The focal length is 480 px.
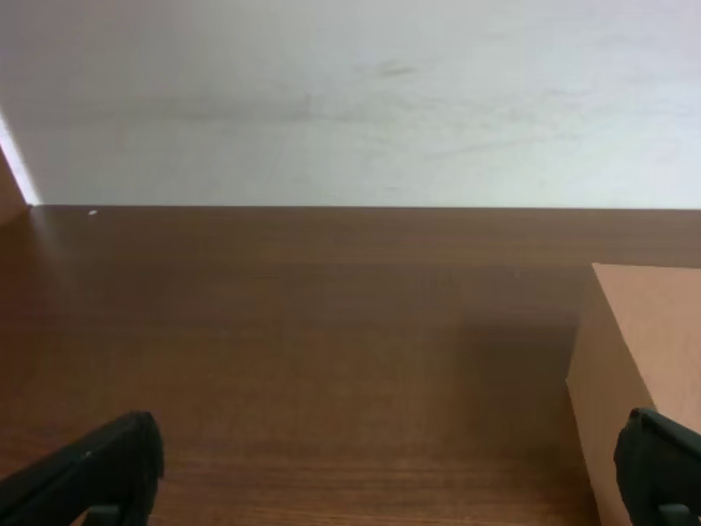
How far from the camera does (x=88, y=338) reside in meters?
0.435

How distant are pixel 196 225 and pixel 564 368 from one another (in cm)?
47.5

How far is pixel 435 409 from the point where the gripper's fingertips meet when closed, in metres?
0.245

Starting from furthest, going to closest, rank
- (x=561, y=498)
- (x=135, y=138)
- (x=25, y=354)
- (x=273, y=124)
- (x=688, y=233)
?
(x=135, y=138) > (x=273, y=124) > (x=688, y=233) > (x=25, y=354) > (x=561, y=498)

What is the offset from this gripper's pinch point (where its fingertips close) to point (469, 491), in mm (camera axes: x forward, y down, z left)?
(175, 99, -61)

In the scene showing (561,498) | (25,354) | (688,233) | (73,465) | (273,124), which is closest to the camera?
(73,465)

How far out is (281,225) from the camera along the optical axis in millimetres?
611

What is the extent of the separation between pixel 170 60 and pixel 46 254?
10.85 inches

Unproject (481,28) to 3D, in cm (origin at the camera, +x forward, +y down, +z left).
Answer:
(52.3, -26.6, -14.8)

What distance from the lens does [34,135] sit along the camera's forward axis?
2.269 feet

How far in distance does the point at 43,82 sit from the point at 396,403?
0.628 meters

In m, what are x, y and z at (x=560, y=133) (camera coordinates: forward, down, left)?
(0.559, -0.159, -0.257)

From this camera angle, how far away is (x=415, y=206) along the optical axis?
2.084ft

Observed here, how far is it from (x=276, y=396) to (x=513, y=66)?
0.446 m

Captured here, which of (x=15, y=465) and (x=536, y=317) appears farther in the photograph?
(x=536, y=317)

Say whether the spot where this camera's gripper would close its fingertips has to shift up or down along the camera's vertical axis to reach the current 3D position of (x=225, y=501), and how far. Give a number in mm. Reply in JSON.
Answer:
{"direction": "down", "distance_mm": 104}

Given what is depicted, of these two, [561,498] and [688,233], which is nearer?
[561,498]

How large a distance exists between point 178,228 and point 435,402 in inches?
16.81

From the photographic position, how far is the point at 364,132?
607 mm

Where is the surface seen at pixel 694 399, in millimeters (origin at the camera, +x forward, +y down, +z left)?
(184, 58, -145)

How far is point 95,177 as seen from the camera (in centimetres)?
70.7

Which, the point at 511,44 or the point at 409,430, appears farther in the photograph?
the point at 511,44

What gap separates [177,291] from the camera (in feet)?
1.612

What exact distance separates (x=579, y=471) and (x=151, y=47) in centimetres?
63.8

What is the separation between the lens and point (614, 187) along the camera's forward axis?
1.884ft

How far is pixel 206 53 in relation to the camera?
0.594 m

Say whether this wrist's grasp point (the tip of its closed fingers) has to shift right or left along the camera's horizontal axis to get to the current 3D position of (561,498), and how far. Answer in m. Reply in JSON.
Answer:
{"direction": "right", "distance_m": 0.112}
